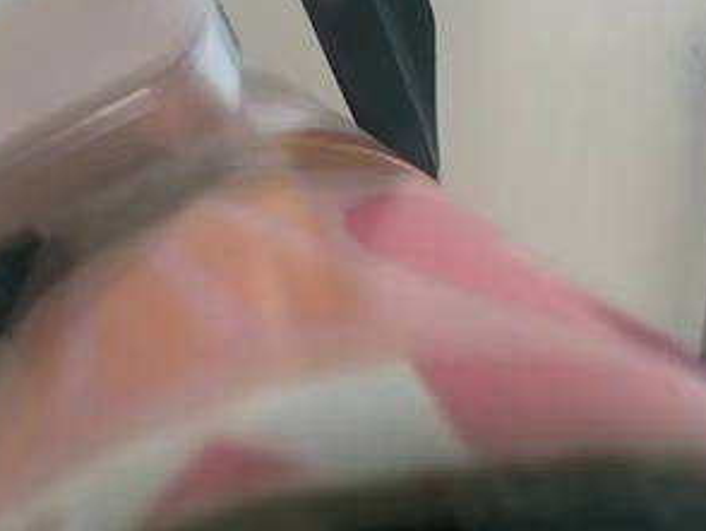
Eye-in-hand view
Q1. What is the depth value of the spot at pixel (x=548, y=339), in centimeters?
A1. 6.3 cm

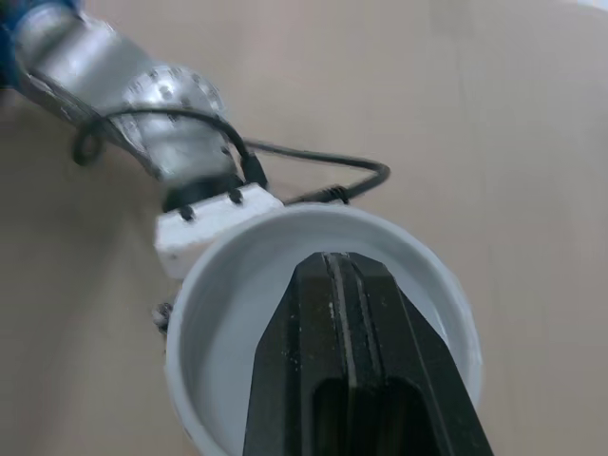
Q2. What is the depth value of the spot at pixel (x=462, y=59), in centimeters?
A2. 39.6 cm

